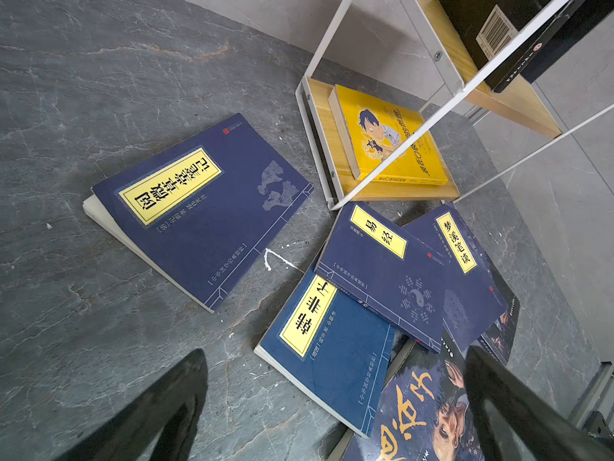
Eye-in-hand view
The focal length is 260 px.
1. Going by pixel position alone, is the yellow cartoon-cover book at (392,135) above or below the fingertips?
above
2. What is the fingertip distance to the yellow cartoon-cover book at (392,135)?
0.389 m
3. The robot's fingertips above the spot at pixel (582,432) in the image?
yes
